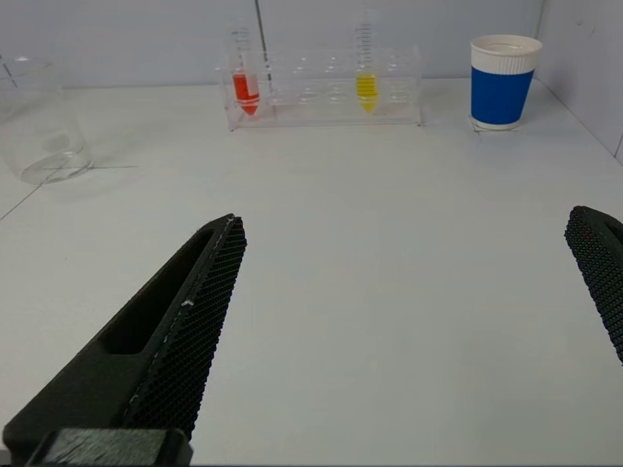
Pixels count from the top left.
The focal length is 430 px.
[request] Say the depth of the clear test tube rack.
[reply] 0.512 meters
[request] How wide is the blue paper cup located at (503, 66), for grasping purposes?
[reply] 0.064 meters
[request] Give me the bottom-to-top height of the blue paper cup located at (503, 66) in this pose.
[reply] 0.090 meters
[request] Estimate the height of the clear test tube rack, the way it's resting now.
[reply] 0.051 meters
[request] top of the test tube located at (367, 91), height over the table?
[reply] 0.080 meters
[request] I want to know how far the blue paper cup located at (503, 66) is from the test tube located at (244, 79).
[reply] 0.291 meters
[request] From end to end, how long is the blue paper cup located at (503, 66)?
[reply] 0.110 meters
